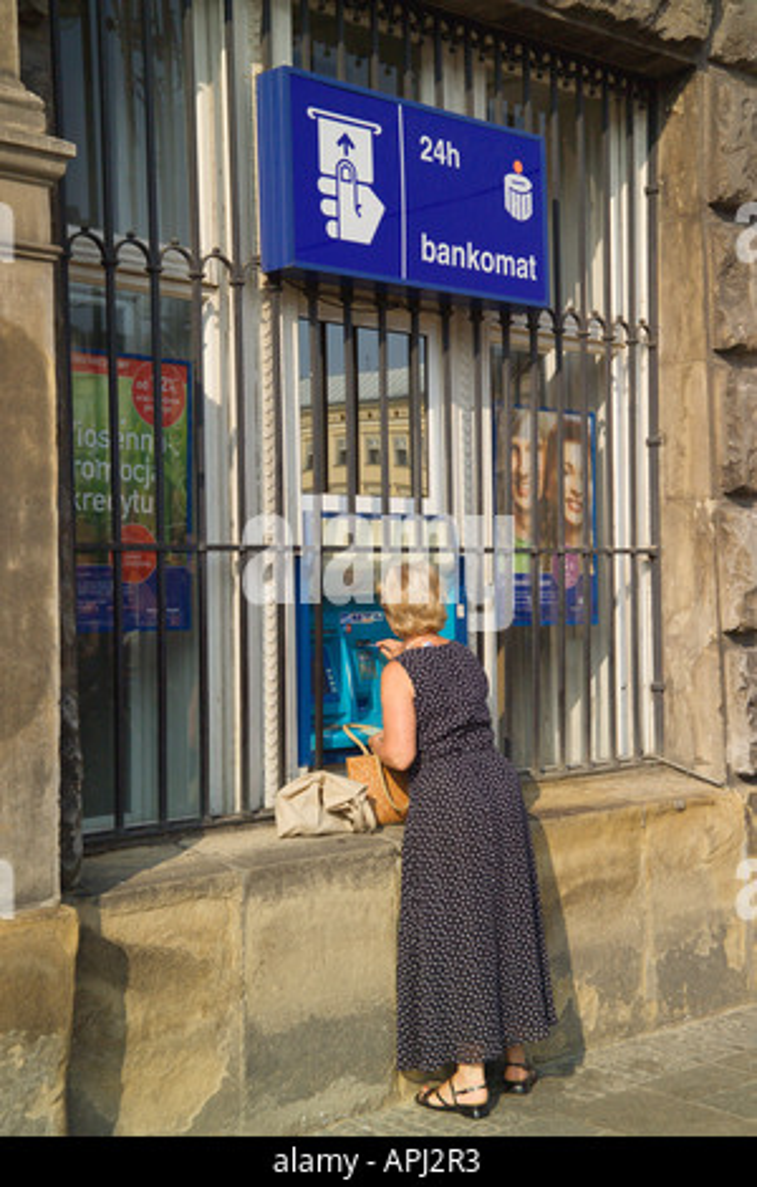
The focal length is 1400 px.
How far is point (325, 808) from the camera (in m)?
4.617
